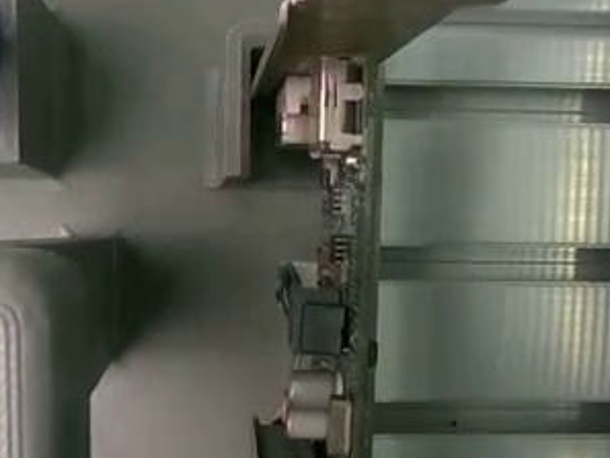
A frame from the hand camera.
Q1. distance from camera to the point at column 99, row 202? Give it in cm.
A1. Around 19.2 cm

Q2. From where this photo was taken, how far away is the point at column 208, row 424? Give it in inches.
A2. Around 7.7 in

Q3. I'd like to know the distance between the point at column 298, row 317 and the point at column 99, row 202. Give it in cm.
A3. Around 8.3 cm

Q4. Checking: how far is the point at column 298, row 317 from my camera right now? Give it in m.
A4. Around 0.127 m

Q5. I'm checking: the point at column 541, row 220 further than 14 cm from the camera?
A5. Yes

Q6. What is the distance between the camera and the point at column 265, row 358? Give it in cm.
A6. Around 19.8 cm

